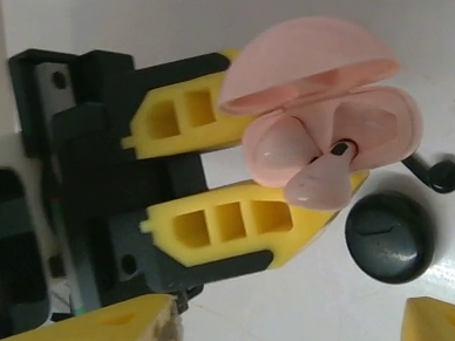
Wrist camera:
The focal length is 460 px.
- From the camera's view, which side of the thin black earbud located at <443, 176> faces away from the pink lid, left or right, so a sideways reach there won't hit the pink lid?
- right
- For someone facing the camera, would it be right to tell them the pink lid is on their right compared to the thin black earbud located at <443, 176>?
- yes
